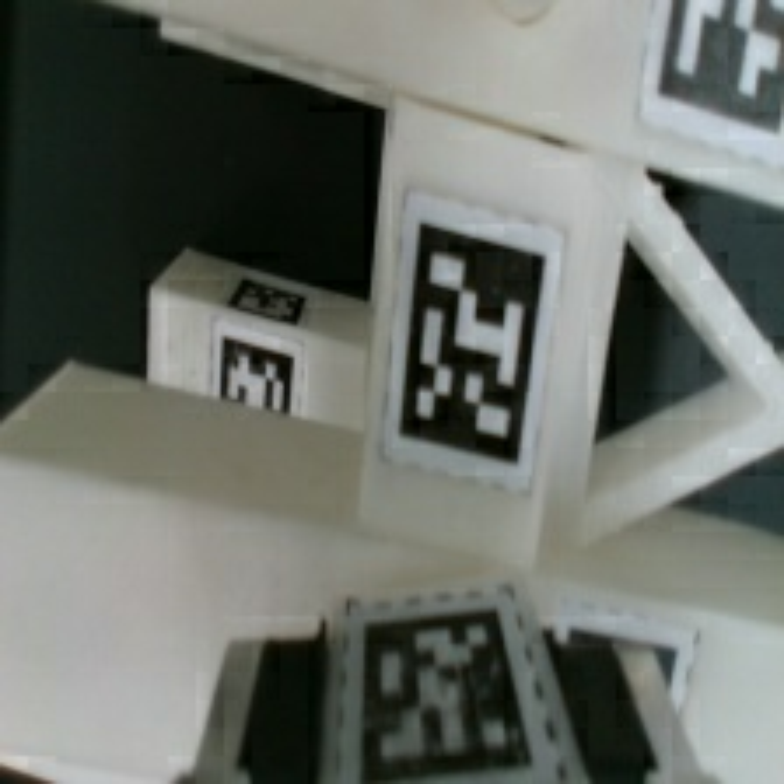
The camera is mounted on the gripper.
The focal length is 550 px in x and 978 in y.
width of the square tag at <477, 288>, in inches?

1.0

depth of the square tag at <477, 288>
[inches]

3.4

